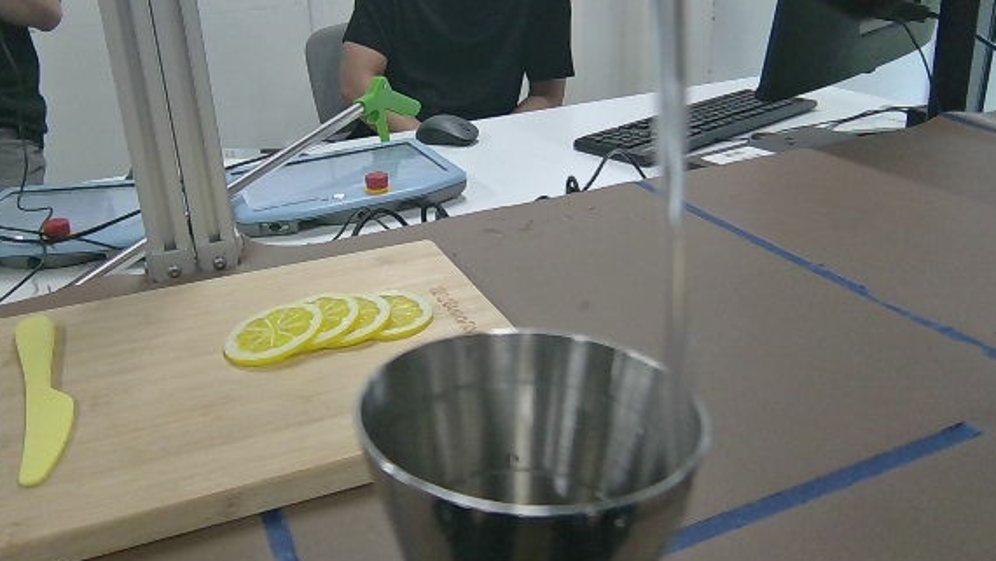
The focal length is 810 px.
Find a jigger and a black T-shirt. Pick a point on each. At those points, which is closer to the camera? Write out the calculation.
Jigger: pixel (532, 457), depth: about 14.1 cm
Black T-shirt: pixel (458, 41), depth: about 171.8 cm
Depths: 14.1 < 171.8
Answer: jigger
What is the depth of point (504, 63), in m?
1.755
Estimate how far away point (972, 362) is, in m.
0.447
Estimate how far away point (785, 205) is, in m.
0.686
